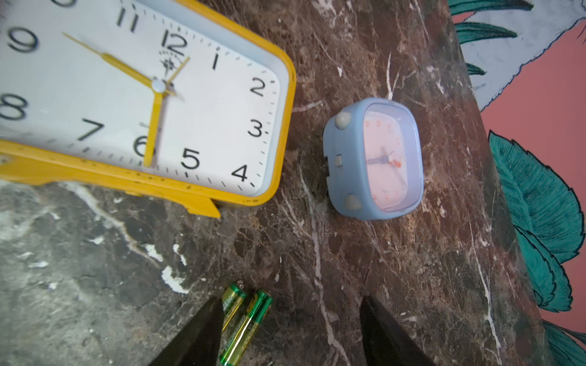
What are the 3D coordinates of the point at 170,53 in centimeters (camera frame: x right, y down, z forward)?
(-6.8, -7.1, 11.6)

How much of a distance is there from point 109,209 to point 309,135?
0.151 metres

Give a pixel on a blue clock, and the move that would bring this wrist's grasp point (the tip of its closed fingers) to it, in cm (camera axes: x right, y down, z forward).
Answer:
(374, 158), offset (6.6, -7.2, 6.9)

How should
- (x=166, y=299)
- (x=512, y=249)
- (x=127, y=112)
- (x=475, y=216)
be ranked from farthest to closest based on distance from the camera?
(x=512, y=249), (x=475, y=216), (x=166, y=299), (x=127, y=112)

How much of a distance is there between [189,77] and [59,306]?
0.447 ft

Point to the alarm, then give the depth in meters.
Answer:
(126, 95), 0.105 meters

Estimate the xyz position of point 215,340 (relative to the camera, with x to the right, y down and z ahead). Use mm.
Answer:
(-31, 59, 85)

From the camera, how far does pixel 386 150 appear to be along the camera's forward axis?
0.179 meters

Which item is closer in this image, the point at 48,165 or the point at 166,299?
the point at 48,165

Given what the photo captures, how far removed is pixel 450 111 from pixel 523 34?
141 mm

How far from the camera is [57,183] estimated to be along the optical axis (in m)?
0.113

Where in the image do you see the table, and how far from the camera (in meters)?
(412, 269), 0.233 meters

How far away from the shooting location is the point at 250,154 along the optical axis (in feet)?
0.431

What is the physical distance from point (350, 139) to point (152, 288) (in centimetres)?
16.0

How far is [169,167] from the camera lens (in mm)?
110

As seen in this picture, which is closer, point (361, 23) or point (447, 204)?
point (361, 23)

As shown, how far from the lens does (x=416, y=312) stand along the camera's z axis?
0.230 metres

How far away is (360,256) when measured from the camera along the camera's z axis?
202mm

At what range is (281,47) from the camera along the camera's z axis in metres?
0.180

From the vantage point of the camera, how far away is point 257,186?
0.130m
